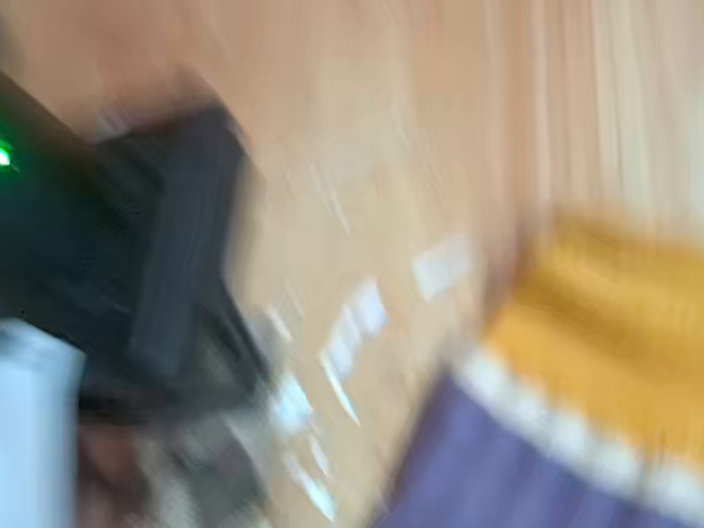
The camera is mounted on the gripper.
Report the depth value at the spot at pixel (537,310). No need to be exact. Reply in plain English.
The spot at pixel (537,310) has a depth from the camera of 24 cm.

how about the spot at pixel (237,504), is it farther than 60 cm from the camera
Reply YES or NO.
NO

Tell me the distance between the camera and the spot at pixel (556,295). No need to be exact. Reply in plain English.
The camera depth at the spot at pixel (556,295) is 23 cm.

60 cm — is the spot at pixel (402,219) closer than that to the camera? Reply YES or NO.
YES

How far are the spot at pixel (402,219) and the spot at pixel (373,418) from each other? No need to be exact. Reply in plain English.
Taking depth into account, the spot at pixel (402,219) and the spot at pixel (373,418) are 6 cm apart.

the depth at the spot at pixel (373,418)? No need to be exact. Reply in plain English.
The spot at pixel (373,418) appears at a camera distance of 25 cm.

